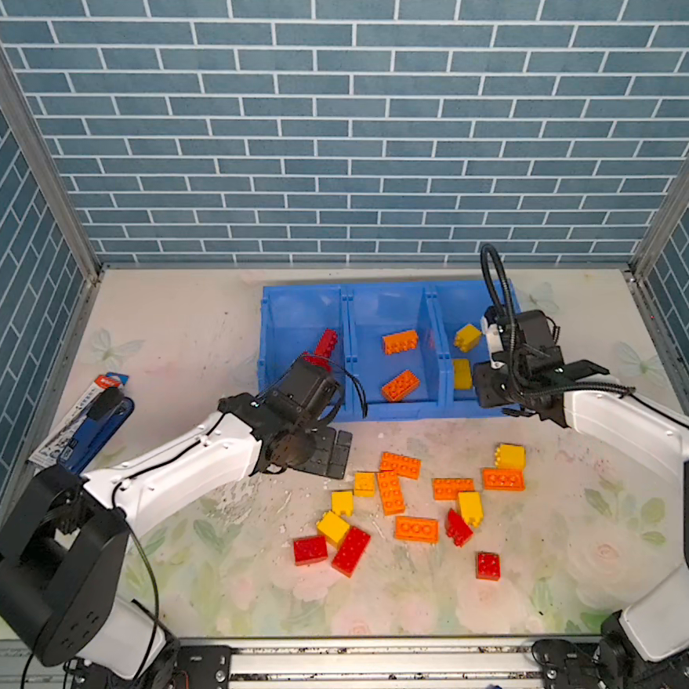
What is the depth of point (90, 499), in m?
0.467
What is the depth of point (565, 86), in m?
0.970
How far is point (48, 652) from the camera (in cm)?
43.6
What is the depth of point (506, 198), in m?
1.146
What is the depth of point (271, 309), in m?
1.056
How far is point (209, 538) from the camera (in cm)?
87.9
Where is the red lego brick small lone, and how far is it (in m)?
(487, 566), 0.836 m
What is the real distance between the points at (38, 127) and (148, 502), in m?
0.820
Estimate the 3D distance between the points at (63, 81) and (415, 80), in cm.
58.3
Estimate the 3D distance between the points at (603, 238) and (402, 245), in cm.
43.1
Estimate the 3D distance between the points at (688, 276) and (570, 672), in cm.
75.9
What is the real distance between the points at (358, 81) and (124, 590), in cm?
86.4
